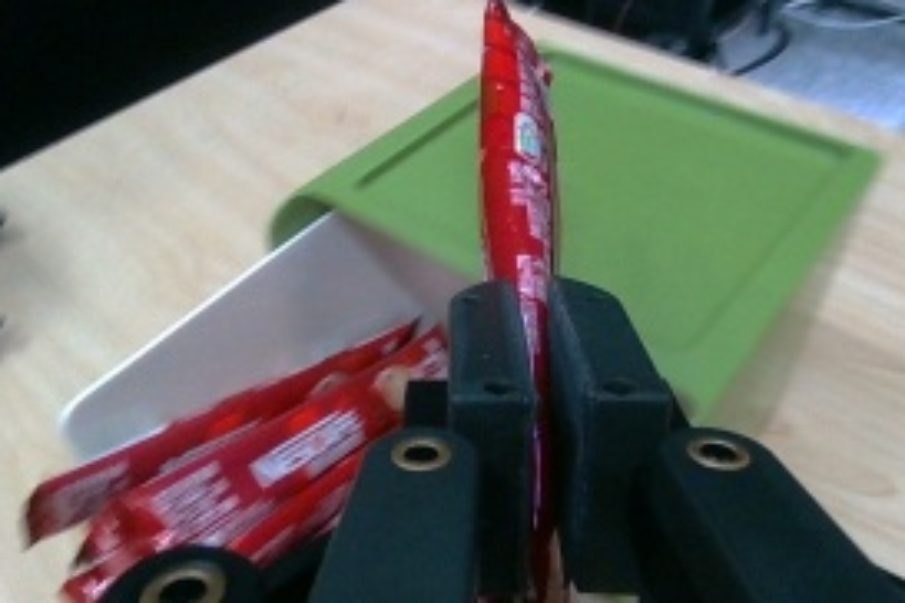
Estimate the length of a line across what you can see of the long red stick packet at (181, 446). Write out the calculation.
Real size ~ 13.5 cm
Edges: (25, 519), (404, 344)
Size in the image = sqrt((404 - 25)**2 + (519 - 344)**2) = 417 px
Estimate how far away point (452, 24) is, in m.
0.598
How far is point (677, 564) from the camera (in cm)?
6.9
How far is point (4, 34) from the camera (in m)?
0.858
